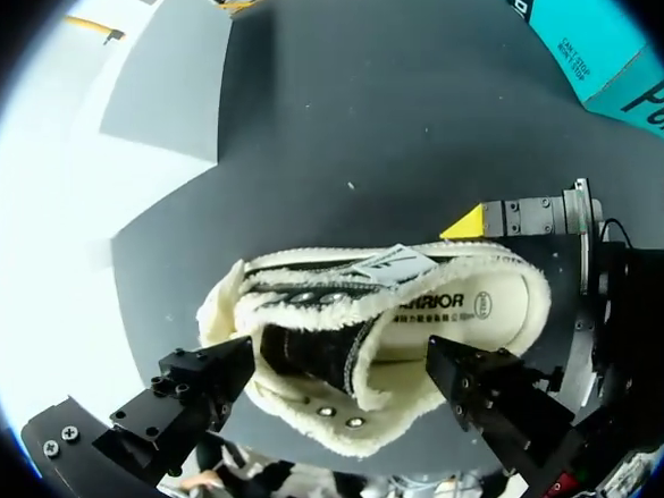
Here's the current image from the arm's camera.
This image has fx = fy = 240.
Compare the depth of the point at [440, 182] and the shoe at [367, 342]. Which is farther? The point at [440, 182]
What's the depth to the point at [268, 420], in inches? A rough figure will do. 9 inches
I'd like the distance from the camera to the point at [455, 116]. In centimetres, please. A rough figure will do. 15 centimetres
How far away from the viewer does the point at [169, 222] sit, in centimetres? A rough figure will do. 26 centimetres
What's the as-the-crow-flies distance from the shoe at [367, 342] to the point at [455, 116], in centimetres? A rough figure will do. 17 centimetres
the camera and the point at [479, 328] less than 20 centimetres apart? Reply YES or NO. YES
